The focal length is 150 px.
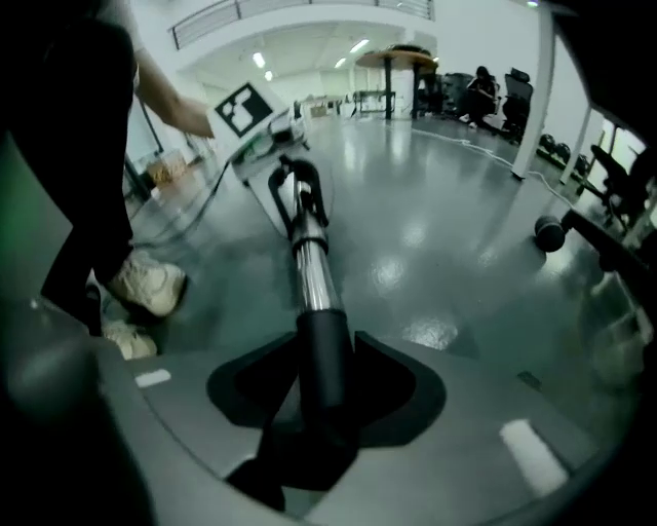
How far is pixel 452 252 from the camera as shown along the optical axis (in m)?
0.206

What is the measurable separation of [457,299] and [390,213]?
0.642 feet

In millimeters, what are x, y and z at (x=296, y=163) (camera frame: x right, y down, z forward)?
(-47, -133, 200)

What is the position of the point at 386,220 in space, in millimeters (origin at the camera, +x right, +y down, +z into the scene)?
(109, -69, 279)

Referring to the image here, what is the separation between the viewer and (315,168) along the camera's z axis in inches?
7.61

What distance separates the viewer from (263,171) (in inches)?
7.11

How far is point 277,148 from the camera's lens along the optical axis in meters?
0.173

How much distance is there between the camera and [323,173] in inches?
7.63

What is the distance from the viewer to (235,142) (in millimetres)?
136

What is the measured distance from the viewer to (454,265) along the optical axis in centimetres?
19.2

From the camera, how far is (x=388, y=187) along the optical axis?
1.170 ft

